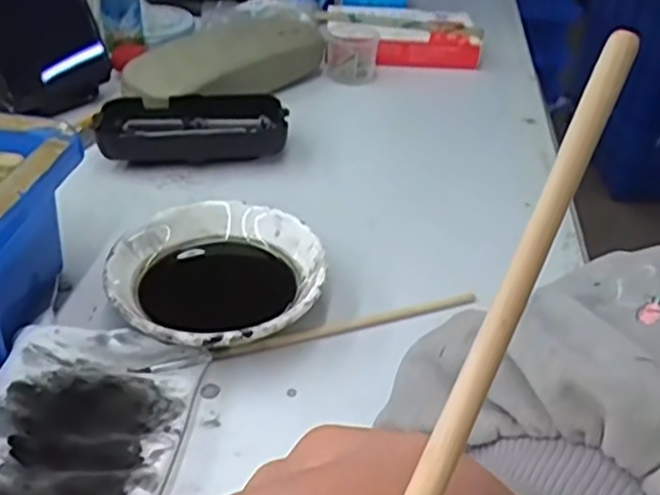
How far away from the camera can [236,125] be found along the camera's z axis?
44.6 cm

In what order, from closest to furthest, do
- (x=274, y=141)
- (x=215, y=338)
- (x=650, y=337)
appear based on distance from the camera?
1. (x=650, y=337)
2. (x=215, y=338)
3. (x=274, y=141)

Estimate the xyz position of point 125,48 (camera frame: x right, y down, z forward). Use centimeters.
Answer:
(-15.3, -14.9, 53.0)

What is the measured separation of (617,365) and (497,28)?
531mm

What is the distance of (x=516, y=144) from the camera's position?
0.520 meters

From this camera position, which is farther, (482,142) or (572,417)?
(482,142)

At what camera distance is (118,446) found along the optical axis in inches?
10.04

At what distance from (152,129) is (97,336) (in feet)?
0.620

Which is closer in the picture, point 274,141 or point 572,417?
point 572,417

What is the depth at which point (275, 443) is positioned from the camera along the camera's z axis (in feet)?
0.883

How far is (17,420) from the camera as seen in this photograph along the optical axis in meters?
0.252

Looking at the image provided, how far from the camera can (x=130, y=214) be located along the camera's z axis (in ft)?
1.263

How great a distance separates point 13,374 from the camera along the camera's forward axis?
26.4cm

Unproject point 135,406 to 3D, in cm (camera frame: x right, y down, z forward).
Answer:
(-7.5, 6.1, 27.3)

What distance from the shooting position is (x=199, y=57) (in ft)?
1.501

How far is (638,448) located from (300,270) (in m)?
0.186

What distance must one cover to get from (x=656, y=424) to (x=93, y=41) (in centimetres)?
42.3

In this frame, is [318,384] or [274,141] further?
[274,141]

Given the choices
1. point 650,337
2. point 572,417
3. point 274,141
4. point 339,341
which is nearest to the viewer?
point 572,417

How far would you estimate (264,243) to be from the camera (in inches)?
13.65

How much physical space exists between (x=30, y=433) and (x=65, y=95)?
11.32 inches

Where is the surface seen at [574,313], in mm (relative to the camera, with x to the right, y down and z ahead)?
(70, 19, 203)

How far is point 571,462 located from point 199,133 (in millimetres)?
328
